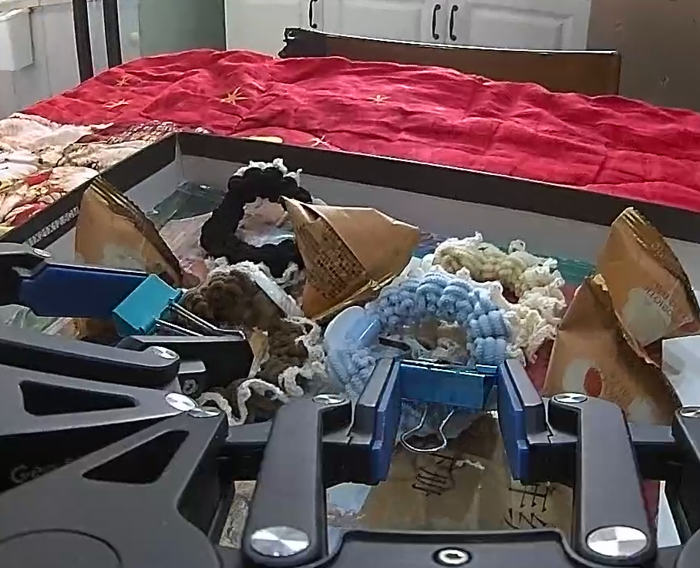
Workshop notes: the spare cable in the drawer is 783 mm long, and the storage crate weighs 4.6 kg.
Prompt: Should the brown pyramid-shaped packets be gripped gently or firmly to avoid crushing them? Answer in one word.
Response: Gently

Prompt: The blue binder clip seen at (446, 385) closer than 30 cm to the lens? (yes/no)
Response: yes

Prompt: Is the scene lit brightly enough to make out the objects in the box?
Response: Yes, it is well lit

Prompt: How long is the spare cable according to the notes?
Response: The spare cable is 783 mm long.

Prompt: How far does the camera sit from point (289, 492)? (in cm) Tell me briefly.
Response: The estimated depth of point (289, 492) from the camera is 7 cm.

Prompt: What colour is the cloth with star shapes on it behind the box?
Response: Red with gold stars

